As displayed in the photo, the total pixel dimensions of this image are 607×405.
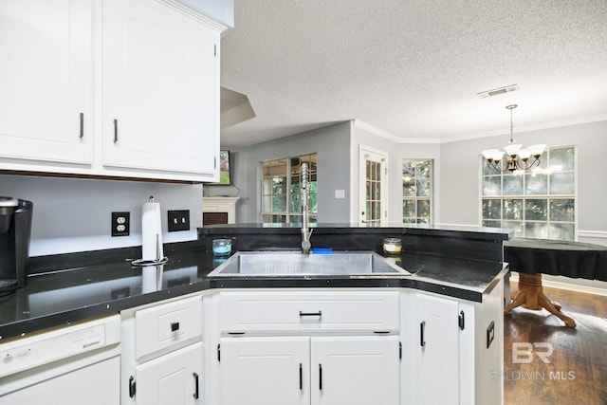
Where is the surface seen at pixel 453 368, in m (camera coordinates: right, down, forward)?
(0.54, 0.60, 1.01)

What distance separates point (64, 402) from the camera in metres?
0.76

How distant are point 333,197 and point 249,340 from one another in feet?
11.1

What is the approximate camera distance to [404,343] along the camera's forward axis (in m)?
1.12

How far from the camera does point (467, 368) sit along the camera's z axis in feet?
3.22

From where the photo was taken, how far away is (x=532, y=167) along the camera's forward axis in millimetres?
4285

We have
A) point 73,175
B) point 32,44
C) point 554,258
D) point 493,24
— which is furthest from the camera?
point 554,258

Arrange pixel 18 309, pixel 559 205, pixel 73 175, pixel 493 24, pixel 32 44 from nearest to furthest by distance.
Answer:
pixel 18 309 → pixel 32 44 → pixel 73 175 → pixel 493 24 → pixel 559 205

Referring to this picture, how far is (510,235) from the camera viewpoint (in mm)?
1444

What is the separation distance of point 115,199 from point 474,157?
5237mm

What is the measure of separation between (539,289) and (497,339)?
2269 millimetres

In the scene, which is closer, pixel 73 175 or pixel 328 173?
pixel 73 175

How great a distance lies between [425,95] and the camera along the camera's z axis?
3.11 meters

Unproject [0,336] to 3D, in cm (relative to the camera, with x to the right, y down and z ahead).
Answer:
(-71, 31, 66)

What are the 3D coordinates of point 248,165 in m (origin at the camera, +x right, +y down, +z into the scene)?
(-1.18, -0.79, 5.96)

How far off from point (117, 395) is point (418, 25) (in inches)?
96.2

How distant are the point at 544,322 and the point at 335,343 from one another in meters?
2.82

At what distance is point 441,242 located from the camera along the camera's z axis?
162cm

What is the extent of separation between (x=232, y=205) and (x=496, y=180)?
15.5 feet

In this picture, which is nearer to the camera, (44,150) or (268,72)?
(44,150)

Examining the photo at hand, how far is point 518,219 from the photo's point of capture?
4.43 metres

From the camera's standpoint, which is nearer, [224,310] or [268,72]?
[224,310]

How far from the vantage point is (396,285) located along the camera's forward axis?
3.68 ft
